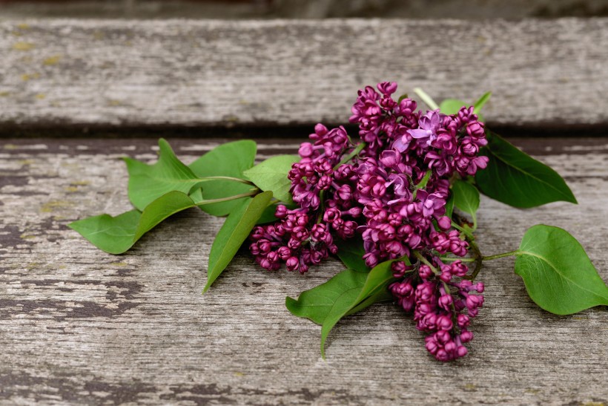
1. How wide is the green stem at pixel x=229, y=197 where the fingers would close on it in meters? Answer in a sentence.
The green stem at pixel x=229, y=197 is roughly 0.002 m across.
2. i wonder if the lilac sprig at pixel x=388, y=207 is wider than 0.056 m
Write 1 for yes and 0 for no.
1
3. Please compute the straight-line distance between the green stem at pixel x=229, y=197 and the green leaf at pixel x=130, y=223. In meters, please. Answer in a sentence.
The distance of the green stem at pixel x=229, y=197 from the green leaf at pixel x=130, y=223 is about 0.052 m.
